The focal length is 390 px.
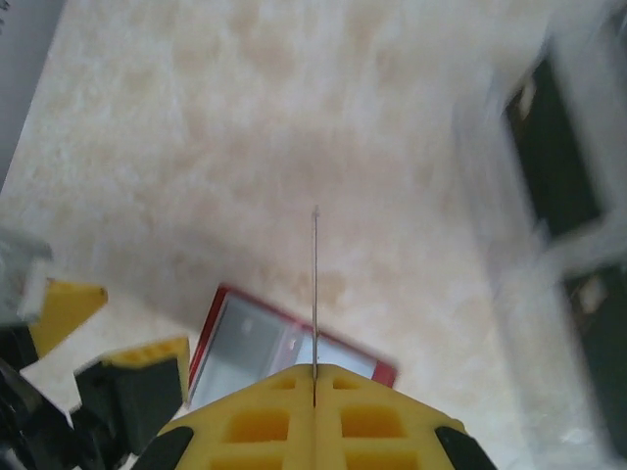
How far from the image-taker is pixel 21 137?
53.2 cm

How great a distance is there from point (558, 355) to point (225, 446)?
0.711 ft

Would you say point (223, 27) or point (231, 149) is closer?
point (231, 149)

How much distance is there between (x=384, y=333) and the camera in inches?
10.16

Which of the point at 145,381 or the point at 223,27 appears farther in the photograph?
the point at 223,27

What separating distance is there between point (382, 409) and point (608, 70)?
0.589ft

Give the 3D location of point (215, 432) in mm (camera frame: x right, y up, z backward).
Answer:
(-16, -32, -63)

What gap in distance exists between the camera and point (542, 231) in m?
0.199

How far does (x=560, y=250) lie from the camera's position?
0.186 metres

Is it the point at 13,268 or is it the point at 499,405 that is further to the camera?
the point at 499,405

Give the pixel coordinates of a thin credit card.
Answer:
[314, 284]

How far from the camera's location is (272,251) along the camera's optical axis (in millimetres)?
310

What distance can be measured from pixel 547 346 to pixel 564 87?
137mm

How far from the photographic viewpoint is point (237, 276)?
0.321 meters

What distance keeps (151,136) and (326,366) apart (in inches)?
15.21

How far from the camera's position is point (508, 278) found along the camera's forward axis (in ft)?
0.755

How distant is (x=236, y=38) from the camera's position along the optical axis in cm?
37.3

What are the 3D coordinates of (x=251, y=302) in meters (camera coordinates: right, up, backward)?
(-0.050, -0.051, -0.310)
